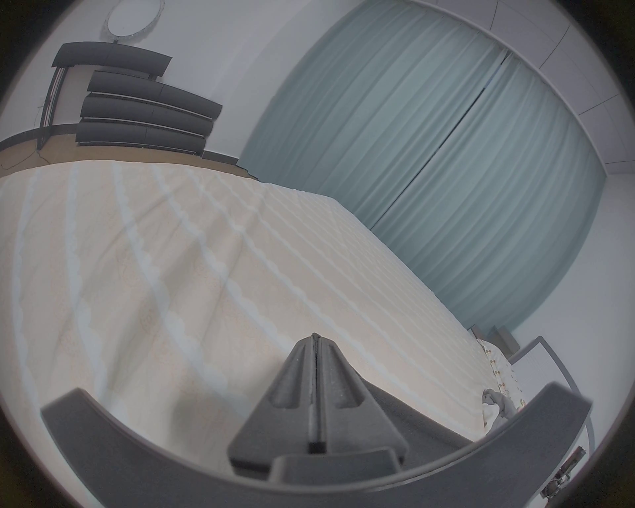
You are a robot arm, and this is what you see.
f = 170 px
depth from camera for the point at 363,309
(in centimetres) Roughly 32 centimetres.
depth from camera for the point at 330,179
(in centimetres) Roughly 143 centimetres.
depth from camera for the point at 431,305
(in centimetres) Roughly 70 centimetres.
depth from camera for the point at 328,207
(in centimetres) Roughly 84 centimetres.
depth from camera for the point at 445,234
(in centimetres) Roughly 112 centimetres.
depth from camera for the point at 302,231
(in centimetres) Roughly 43 centimetres.
